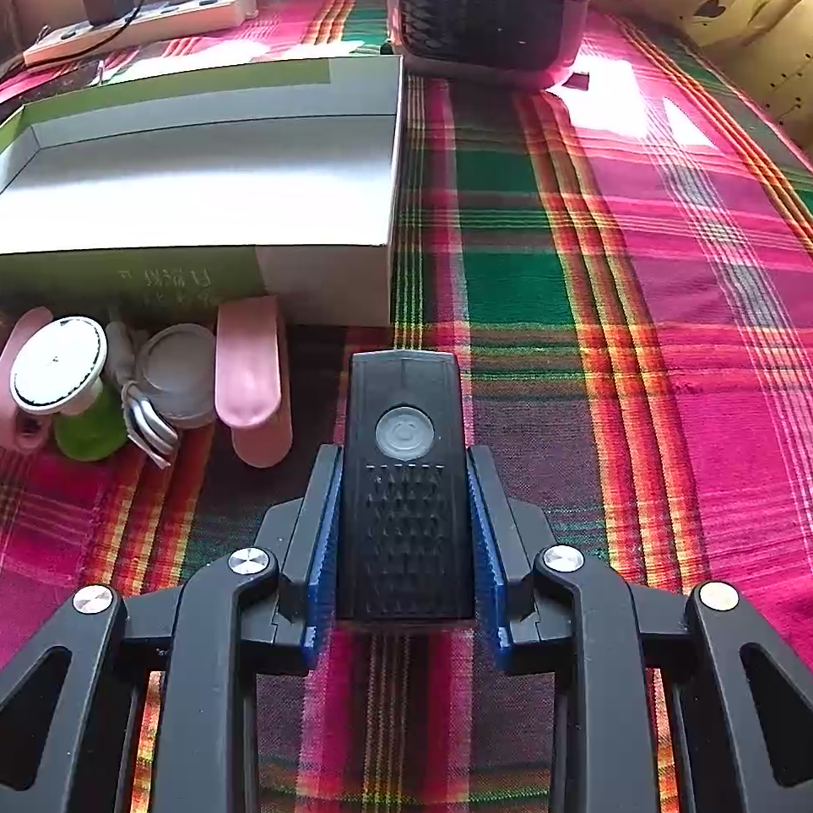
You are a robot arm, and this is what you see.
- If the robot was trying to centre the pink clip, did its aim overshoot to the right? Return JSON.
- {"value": "yes"}
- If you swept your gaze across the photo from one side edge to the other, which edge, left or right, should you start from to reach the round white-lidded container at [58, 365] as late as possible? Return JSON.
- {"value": "right"}
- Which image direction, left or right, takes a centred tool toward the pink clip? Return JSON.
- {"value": "left"}
